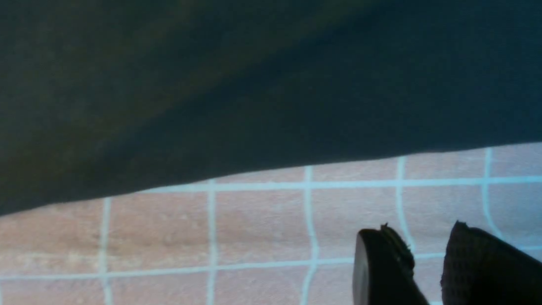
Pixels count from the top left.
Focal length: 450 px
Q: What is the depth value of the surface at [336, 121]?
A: Approximately 21.3cm.
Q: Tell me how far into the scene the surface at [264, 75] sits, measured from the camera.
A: Approximately 20.4cm.
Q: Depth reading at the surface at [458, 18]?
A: Approximately 21.5cm.
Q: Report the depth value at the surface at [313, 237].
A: Approximately 22.7cm.
